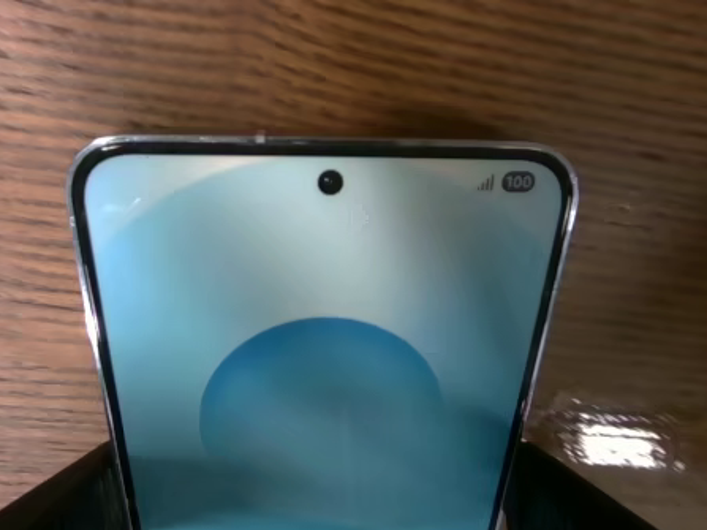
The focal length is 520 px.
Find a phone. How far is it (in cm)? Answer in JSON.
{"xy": [320, 271], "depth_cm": 7.4}
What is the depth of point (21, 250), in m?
0.079
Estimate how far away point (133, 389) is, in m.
0.080
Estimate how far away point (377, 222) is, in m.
0.072
